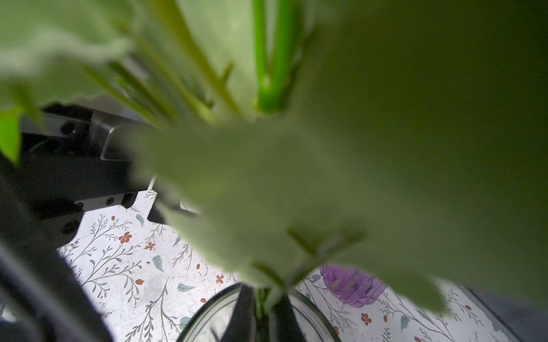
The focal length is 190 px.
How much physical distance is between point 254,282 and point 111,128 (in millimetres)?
106

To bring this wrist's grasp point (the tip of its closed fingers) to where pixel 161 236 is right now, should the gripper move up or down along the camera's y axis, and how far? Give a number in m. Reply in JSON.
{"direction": "down", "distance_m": 0.069}

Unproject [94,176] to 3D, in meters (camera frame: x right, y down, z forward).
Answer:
(-0.101, 0.006, 0.115)

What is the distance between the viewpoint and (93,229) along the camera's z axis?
334 mm

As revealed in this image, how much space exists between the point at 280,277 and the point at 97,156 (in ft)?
0.388

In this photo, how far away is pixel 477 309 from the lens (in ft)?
1.202

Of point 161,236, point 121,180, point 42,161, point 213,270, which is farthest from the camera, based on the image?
point 161,236

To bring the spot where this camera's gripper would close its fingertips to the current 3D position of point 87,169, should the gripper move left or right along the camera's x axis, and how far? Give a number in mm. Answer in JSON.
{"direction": "left", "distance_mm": 99}

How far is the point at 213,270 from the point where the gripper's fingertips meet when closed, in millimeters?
270

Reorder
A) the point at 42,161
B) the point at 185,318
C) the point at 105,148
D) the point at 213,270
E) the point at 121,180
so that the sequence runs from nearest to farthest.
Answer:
the point at 42,161 → the point at 105,148 → the point at 121,180 → the point at 185,318 → the point at 213,270

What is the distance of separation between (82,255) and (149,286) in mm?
120

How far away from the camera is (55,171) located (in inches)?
3.78

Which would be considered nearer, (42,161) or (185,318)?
(42,161)

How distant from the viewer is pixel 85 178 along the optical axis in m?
0.110

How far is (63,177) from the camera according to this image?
100mm

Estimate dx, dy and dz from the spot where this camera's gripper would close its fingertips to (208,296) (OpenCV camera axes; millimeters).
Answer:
(-84, 138, 202)

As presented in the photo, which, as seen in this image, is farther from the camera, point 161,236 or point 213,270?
point 161,236

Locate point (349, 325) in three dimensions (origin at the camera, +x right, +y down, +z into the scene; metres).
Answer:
(0.136, 0.236, 0.305)

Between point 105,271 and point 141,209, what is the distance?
0.112m

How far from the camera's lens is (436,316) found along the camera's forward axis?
34.1 cm

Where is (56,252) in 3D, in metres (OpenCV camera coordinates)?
(-0.054, 0.021, 0.050)

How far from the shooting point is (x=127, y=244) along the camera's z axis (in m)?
0.327

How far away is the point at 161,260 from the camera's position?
0.320m

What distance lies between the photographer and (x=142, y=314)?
265 mm

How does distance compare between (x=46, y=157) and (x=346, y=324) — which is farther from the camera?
(x=346, y=324)

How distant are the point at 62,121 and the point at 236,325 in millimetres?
118

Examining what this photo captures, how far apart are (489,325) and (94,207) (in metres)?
0.615
